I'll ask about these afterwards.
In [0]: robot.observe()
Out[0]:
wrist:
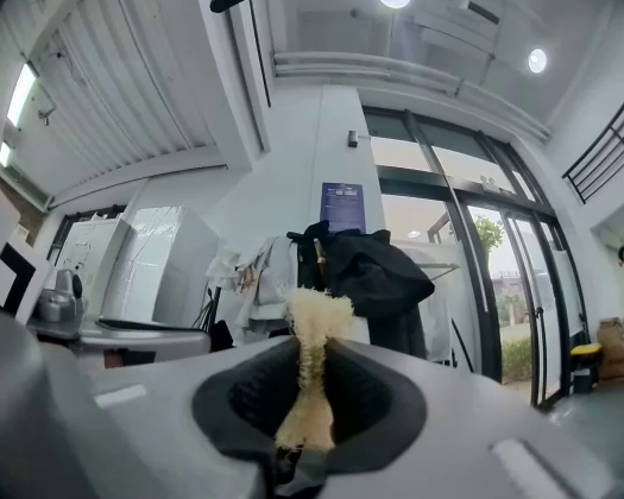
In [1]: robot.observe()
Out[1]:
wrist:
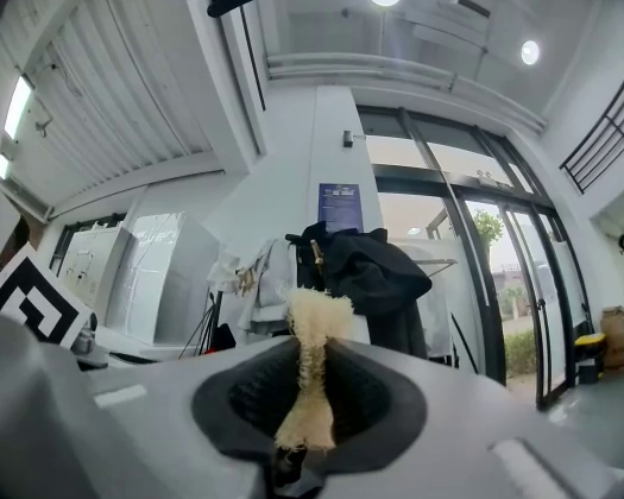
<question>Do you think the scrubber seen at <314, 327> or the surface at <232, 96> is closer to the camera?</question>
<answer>scrubber seen at <314, 327></answer>
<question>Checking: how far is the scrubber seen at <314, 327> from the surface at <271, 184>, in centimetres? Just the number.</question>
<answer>144.1</answer>
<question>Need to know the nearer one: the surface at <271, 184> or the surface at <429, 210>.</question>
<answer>surface at <271, 184></answer>
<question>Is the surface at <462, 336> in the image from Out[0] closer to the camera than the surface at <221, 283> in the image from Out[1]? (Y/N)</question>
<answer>N</answer>
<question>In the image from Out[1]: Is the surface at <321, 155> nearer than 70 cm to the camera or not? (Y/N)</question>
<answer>N</answer>
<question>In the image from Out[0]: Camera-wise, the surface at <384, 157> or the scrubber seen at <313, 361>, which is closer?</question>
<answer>scrubber seen at <313, 361></answer>
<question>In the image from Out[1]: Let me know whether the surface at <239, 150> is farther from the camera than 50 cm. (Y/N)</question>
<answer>Y</answer>
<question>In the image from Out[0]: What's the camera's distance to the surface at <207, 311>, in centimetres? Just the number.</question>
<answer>77.8</answer>
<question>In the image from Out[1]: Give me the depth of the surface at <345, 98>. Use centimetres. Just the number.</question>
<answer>213.3</answer>
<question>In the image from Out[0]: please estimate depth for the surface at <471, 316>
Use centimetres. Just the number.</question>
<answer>117.8</answer>
